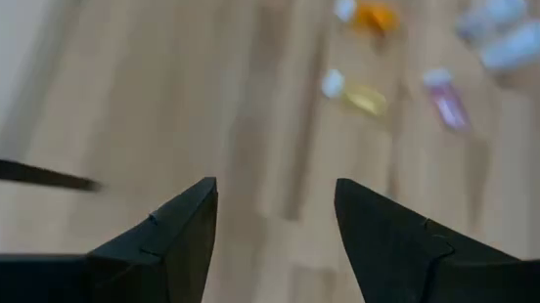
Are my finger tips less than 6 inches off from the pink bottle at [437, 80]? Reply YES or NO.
NO.
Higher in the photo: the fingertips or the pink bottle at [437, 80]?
The pink bottle at [437, 80].
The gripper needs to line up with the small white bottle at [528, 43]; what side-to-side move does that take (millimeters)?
286 millimeters right.
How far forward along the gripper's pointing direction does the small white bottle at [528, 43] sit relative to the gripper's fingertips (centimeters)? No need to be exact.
Approx. 26 centimeters.
